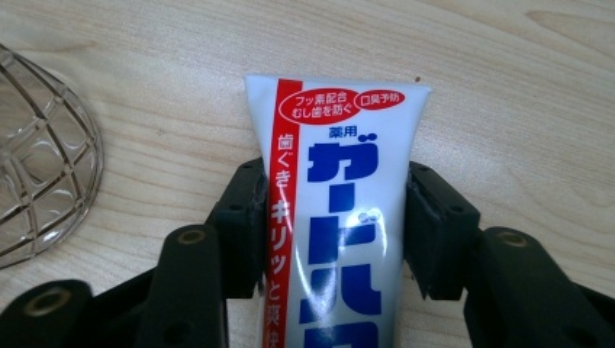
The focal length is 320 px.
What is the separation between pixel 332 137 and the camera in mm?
92

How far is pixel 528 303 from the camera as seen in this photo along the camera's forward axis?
0.167 ft

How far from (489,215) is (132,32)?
0.148 m

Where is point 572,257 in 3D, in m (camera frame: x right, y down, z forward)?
(0.094, 0.029, 0.110)

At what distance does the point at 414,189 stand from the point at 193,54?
0.303ft

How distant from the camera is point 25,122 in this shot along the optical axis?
0.268ft

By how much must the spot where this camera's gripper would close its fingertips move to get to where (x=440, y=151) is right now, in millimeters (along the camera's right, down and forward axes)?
(40, -17, 2)

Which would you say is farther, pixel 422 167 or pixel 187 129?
pixel 187 129

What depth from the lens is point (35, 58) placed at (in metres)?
0.116

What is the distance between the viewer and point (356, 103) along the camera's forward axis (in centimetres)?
9.7

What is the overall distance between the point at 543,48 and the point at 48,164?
173 mm

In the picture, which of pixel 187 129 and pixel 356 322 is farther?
pixel 187 129

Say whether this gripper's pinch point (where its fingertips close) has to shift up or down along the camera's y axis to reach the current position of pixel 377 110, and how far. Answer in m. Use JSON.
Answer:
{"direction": "up", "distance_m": 0.028}

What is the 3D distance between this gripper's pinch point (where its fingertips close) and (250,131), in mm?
38

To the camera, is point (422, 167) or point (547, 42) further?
point (547, 42)

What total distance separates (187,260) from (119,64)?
0.302ft

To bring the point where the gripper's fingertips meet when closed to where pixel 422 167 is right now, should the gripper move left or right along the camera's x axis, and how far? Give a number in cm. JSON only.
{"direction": "right", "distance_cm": 2.4}

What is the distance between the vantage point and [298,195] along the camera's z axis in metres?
0.080

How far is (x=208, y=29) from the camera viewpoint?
11.8 centimetres

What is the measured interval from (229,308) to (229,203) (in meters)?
0.052

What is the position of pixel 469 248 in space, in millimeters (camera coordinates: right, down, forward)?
(37, 17, 71)

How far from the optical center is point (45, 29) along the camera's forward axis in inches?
4.63

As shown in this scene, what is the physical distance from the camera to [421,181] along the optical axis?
82 mm

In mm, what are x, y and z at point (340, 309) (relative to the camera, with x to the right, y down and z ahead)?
(8, 33, 77)

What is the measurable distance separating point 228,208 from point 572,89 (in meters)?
0.133
